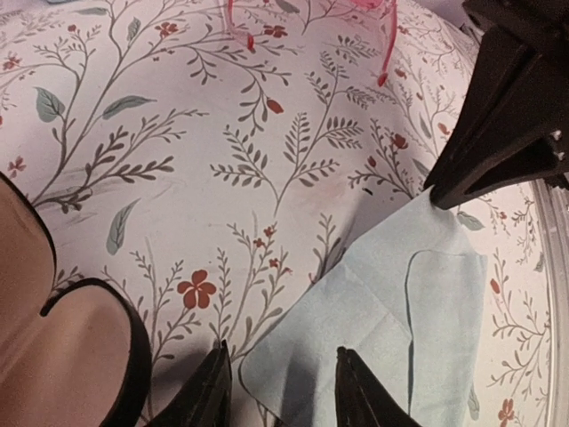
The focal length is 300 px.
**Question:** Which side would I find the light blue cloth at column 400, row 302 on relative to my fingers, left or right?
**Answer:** right

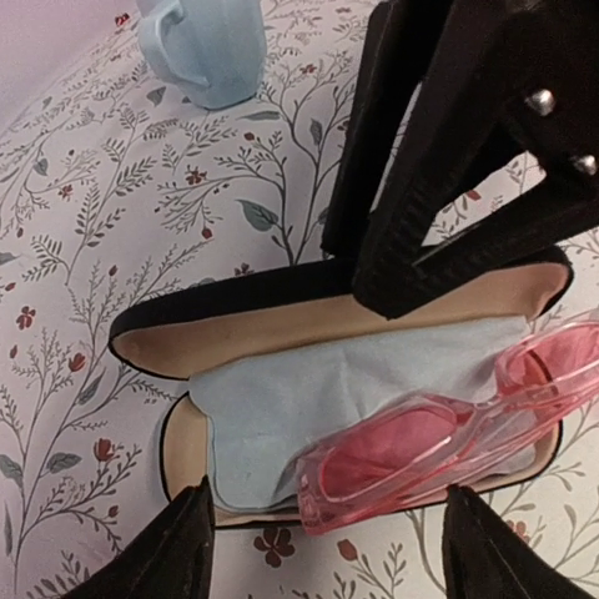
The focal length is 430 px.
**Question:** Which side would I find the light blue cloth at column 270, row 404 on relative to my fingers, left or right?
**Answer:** left

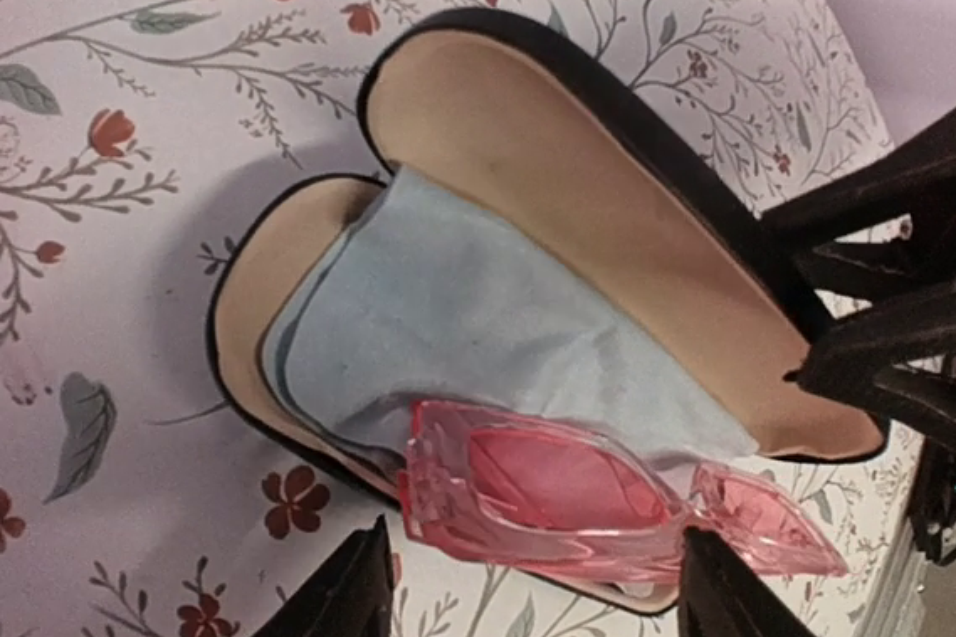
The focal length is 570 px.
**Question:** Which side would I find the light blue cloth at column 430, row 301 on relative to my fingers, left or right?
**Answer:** left

